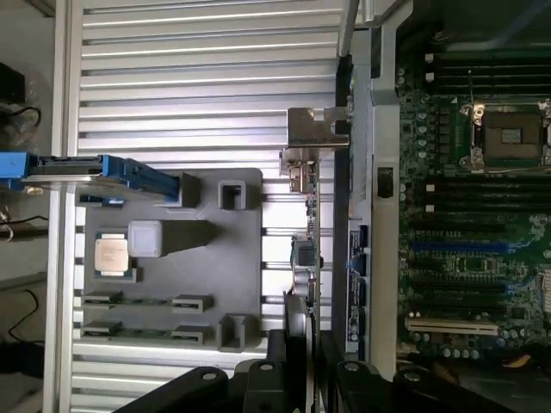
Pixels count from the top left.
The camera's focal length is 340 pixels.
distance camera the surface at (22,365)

Approximately 1342 millimetres.

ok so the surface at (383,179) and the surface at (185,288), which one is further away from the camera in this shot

The surface at (185,288).

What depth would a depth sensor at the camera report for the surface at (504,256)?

Approximately 347 millimetres.

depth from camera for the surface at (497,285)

Approximately 345 millimetres.

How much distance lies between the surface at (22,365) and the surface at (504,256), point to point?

Approximately 1694 millimetres.

